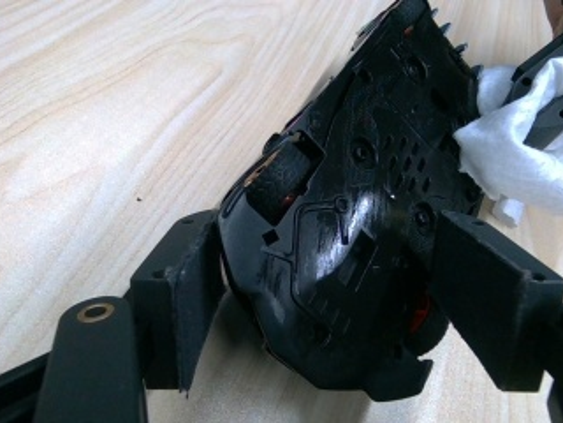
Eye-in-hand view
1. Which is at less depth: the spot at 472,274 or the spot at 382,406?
the spot at 472,274
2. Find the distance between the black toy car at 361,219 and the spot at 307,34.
about 14.8 cm
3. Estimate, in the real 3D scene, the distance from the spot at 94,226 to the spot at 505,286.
about 11.1 cm
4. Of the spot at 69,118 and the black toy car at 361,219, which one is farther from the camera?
the spot at 69,118
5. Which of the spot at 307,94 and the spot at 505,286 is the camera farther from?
the spot at 307,94
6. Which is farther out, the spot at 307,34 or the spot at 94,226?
the spot at 307,34
